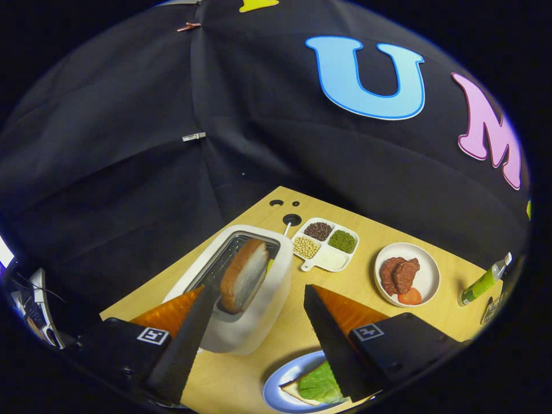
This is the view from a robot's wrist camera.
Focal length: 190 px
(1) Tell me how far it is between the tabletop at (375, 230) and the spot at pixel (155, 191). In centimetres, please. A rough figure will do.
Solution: about 79 centimeters
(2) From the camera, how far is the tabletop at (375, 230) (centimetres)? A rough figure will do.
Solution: about 50 centimeters
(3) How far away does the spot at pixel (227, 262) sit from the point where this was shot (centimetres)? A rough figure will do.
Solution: about 24 centimeters
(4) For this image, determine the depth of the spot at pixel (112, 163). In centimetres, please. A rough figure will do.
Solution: about 45 centimeters
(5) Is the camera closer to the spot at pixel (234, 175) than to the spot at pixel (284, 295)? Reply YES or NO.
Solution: NO
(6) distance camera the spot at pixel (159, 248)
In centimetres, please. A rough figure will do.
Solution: about 71 centimeters
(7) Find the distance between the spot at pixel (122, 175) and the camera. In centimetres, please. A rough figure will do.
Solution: about 49 centimeters
